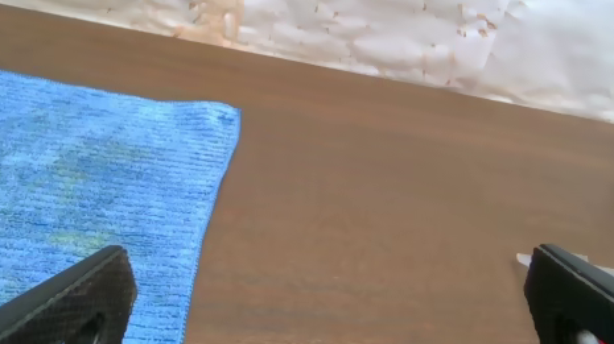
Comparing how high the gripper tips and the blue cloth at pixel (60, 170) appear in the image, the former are lower.
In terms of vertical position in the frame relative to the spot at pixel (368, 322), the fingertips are further up.
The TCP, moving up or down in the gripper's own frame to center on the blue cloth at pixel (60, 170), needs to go 11 cm down.
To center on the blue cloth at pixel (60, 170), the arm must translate left.
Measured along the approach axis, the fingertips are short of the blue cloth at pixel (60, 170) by 19 cm.
